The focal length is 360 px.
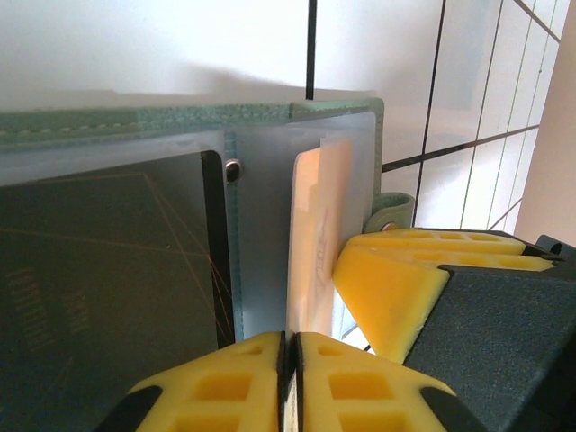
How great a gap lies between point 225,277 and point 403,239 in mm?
67

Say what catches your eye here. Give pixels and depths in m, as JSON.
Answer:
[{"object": "dark card", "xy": [107, 261], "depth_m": 0.064}]

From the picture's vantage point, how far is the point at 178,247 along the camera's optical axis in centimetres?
7.5

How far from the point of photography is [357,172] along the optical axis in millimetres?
129

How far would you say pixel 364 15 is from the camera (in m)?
0.122

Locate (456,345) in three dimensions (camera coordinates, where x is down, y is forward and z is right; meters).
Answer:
(0.035, 0.097, 0.047)

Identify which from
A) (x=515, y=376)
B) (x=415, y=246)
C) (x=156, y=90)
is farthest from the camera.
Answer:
(x=415, y=246)

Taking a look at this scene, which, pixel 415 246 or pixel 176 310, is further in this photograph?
pixel 415 246

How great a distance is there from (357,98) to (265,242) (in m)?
0.068

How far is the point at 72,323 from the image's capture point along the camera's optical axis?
6.2cm

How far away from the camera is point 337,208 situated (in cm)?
11.7

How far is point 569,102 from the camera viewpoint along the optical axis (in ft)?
1.599

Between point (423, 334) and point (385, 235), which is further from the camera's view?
point (385, 235)

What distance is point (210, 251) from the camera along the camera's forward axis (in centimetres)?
8.2

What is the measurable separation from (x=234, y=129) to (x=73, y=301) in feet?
0.156

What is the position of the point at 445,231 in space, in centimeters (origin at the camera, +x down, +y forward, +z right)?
(0.5, 14.1, 6.3)

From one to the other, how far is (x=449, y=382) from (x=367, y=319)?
2.8 cm

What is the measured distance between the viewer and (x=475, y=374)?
97 millimetres
